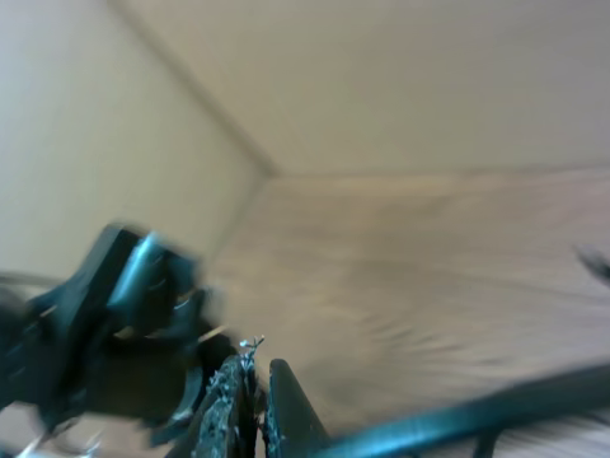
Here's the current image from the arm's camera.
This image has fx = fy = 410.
Measure the straight-line distance from the surface at (381, 225) to the surface at (433, 232).

9.4 centimetres.

How far does the surface at (328, 308) lie from the point of view of this shot?

63.1 centimetres.

Distance of the surface at (433, 232) from the lens?

59.5 centimetres.

From where this photo was taken, how far away is the surface at (600, 252)?

44.7 centimetres.

Find the depth of the surface at (333, 299).

63.8 centimetres.

How far would I have to move to get from the surface at (489, 160) to the surface at (530, 266) in a straight line?

16.2 centimetres.

Give the depth of the surface at (489, 160) relative to the camera.

57.5 centimetres.

